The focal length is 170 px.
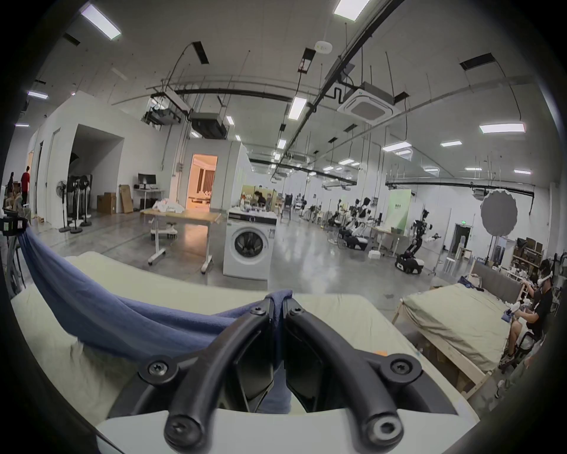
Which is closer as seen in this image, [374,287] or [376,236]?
[374,287]

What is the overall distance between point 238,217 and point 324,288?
146.0cm

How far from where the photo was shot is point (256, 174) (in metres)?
7.959

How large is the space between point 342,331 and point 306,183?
7.865 m

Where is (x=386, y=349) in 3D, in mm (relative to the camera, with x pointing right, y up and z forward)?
(449, -531, 512)

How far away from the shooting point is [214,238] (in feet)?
11.533

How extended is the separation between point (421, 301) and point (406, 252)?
2696 mm

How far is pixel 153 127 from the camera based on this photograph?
431.0 centimetres

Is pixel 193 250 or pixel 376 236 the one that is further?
pixel 376 236

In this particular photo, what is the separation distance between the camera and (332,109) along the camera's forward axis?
5673 millimetres

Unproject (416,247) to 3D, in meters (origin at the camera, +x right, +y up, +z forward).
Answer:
(3.110, -0.470, 3.116)

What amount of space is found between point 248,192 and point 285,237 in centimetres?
351.0

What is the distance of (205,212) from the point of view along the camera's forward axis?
2.167 metres

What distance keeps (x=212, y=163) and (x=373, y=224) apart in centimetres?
667.4

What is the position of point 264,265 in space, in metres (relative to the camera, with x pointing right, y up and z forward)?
(-0.239, -0.473, 2.042)

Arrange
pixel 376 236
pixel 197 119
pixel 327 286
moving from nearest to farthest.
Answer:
pixel 327 286
pixel 197 119
pixel 376 236

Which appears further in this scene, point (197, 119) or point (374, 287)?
point (197, 119)

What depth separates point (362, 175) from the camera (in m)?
6.455

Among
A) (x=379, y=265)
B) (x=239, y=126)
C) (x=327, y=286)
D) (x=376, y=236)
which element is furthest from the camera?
(x=239, y=126)

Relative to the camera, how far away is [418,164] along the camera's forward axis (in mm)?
7246

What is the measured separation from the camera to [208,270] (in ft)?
6.623

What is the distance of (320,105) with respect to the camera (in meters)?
5.499

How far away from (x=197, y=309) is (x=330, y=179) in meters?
8.501
